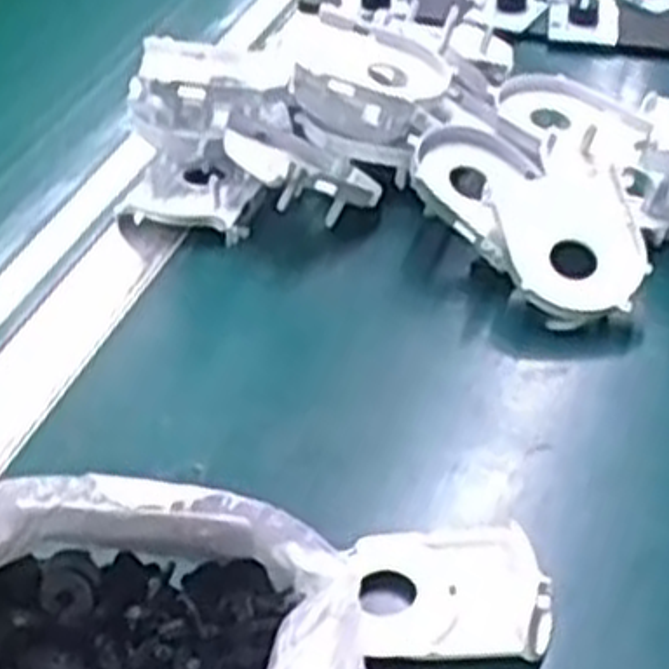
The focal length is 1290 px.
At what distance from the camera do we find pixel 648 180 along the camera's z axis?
0.650m

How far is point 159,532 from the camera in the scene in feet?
1.457

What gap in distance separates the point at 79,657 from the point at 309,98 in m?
0.357

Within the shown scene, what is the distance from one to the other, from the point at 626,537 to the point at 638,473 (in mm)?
33

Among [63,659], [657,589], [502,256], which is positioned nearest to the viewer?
[63,659]

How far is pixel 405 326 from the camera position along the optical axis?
621 mm

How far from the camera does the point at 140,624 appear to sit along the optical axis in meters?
0.447

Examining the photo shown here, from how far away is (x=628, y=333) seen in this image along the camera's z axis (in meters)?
0.601

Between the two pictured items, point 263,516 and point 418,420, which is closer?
point 263,516

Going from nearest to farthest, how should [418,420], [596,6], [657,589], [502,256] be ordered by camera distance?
[657,589] → [418,420] → [502,256] → [596,6]

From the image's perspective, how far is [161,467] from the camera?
53.0cm

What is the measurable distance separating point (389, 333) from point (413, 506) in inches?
4.73

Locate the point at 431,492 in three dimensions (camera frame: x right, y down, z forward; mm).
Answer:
(39, 64, 519)

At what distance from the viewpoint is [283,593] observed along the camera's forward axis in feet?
1.485

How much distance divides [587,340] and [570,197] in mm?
75

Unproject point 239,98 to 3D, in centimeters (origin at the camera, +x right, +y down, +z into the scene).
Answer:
(-4.8, -11.9, 66.1)

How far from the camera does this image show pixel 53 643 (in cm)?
43.1

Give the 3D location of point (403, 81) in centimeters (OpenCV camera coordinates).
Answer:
(3.6, -13.3, 69.3)

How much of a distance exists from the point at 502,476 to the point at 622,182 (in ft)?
0.628

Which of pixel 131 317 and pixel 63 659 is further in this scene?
pixel 131 317

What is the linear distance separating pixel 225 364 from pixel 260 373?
0.017 meters

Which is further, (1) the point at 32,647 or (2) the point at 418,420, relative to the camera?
(2) the point at 418,420

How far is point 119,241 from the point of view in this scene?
665 mm
